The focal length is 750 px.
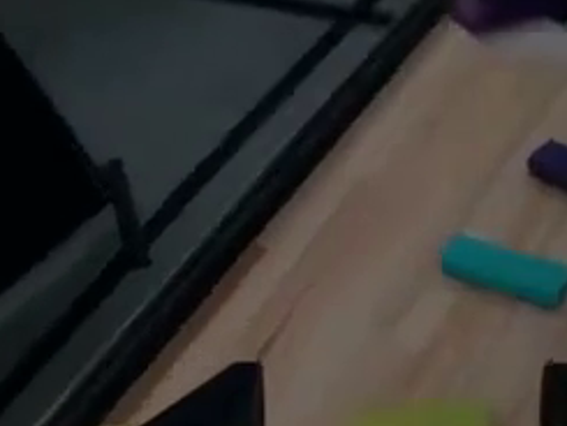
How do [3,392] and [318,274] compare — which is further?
[3,392]

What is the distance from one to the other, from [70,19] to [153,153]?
975 mm

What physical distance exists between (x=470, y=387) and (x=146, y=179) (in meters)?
1.694

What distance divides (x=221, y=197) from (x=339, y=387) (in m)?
1.454

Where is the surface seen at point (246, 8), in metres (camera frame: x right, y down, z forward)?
(-0.113, -0.644, 2.438)

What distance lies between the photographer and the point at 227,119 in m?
2.076

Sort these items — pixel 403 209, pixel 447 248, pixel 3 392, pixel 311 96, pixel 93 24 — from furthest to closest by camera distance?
pixel 93 24, pixel 311 96, pixel 3 392, pixel 403 209, pixel 447 248

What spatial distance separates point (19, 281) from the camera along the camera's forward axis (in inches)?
72.54

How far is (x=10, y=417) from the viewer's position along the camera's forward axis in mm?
1619

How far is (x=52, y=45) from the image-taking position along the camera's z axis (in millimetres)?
2708

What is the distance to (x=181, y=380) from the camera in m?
0.463

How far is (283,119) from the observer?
78.49 inches

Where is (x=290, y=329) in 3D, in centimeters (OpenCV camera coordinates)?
(0.5, 7.3, 46.2)

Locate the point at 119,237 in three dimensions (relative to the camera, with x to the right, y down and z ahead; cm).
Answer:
(-40.3, 6.3, 188.6)

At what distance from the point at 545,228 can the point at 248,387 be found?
1.278ft

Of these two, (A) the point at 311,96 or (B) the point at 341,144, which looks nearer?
(B) the point at 341,144

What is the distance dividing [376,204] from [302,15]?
189.2 cm

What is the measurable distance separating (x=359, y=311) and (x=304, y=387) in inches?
2.32

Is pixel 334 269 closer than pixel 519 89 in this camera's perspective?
Yes

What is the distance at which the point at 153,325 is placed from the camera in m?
0.484

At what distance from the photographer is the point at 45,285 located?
1865mm

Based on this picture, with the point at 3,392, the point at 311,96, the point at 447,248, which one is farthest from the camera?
the point at 311,96

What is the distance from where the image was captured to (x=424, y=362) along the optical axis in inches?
16.27
